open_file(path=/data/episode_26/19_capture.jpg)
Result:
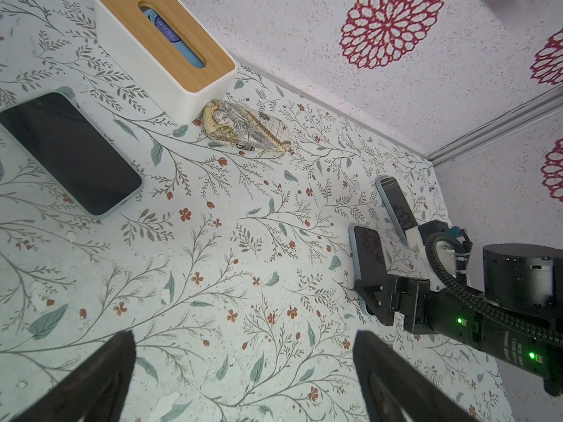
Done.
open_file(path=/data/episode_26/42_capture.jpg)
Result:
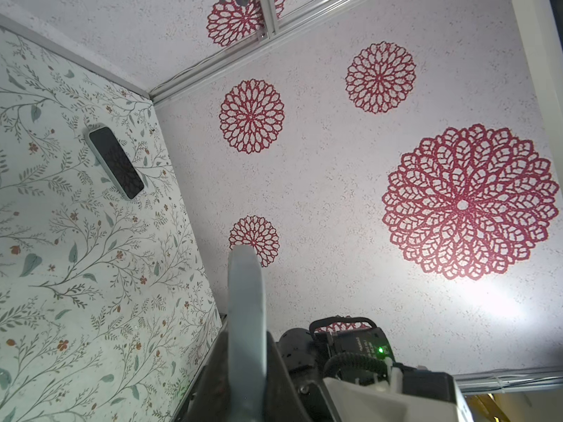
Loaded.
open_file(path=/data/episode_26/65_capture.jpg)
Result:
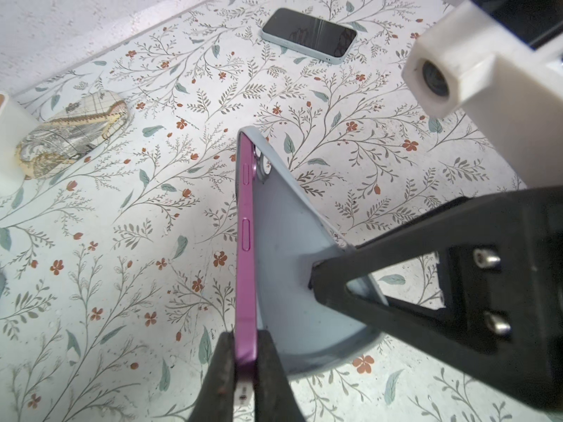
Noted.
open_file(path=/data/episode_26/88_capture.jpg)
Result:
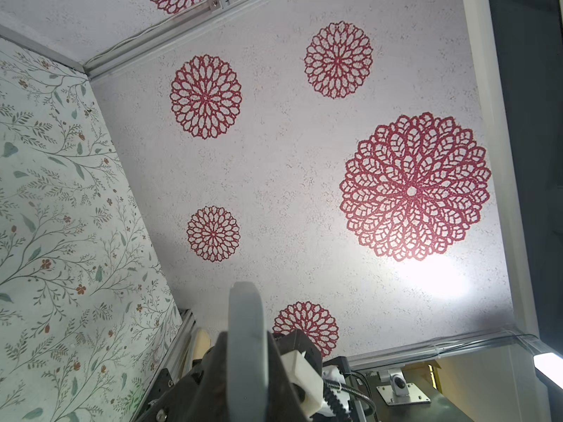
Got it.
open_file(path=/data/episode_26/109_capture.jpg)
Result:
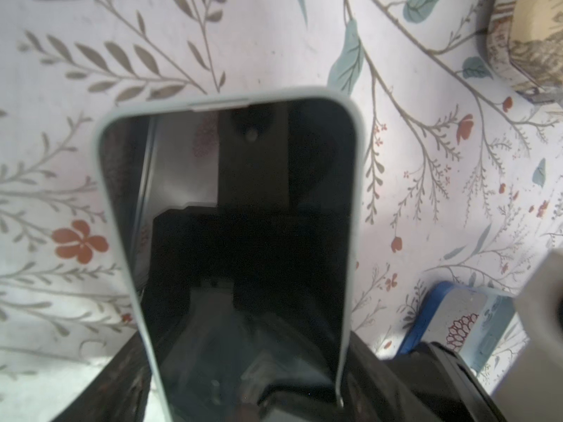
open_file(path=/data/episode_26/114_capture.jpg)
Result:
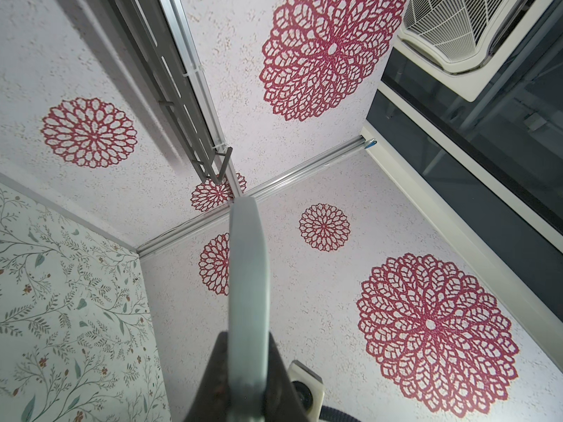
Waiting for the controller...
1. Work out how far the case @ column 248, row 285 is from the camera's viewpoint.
6.7 cm.
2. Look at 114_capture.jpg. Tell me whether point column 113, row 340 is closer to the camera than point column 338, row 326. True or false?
True.
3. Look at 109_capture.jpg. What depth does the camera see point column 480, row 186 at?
17.5 cm.
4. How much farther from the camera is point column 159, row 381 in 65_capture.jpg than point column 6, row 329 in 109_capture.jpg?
15.3 cm.
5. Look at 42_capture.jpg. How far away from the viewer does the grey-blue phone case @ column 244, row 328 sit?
6.8 cm.
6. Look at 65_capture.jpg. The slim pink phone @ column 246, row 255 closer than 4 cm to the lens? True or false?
False.
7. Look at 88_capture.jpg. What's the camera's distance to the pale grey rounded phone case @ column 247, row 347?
6.7 cm.
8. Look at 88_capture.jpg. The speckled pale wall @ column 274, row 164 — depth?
68.3 cm.
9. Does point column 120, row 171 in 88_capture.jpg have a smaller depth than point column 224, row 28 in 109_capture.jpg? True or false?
False.
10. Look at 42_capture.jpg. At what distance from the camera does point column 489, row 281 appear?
73.0 cm.
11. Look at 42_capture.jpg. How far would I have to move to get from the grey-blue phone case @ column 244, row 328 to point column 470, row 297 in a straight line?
87.4 cm.
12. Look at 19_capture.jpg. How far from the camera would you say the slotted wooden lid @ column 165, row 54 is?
29.1 cm.
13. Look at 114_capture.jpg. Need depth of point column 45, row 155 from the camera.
41.6 cm.
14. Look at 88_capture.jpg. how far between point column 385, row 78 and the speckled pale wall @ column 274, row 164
35.0 cm.
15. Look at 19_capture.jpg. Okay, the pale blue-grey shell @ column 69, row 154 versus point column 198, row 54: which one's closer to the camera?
The pale blue-grey shell @ column 69, row 154.
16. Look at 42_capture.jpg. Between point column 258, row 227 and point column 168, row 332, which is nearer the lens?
Point column 168, row 332.
